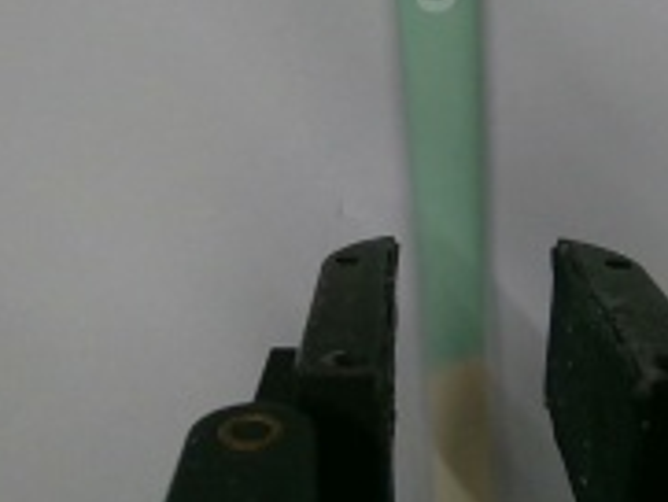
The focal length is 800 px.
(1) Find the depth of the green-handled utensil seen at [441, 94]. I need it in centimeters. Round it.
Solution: 15 cm
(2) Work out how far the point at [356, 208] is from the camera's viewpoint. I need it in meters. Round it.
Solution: 0.14 m
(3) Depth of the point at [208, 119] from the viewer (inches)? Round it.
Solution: 6 in
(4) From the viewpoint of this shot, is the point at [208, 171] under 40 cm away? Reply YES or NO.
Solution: YES
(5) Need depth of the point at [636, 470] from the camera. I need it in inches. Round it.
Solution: 3 in
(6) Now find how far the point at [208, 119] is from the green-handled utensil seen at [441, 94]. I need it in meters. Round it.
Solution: 0.04 m
